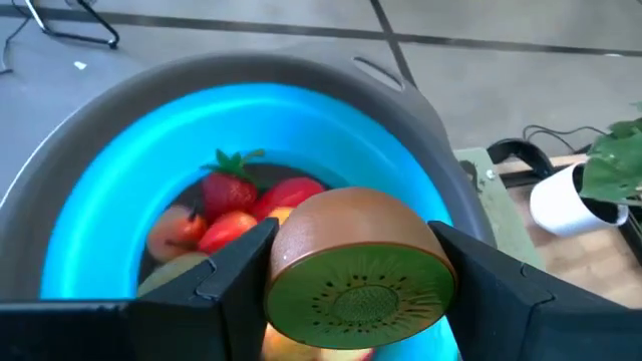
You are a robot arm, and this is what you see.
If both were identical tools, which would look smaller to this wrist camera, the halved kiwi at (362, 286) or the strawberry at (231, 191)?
the strawberry
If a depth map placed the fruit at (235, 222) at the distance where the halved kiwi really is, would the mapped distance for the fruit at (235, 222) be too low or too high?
too low
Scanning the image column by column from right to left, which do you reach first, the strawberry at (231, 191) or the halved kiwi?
the halved kiwi
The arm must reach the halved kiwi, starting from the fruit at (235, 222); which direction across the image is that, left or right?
right
